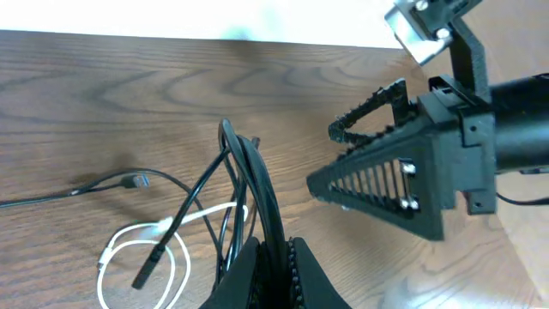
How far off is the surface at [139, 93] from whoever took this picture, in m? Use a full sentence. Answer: The camera sees the surface at [139, 93] at a depth of 0.405 m.
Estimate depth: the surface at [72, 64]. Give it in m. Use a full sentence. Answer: Measured from the camera, the surface at [72, 64] is 0.373 m away.
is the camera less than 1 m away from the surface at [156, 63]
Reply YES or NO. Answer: YES
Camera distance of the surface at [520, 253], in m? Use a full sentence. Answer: Looking through the camera, the surface at [520, 253] is about 0.763 m away.
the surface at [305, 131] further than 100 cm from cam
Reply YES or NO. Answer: NO
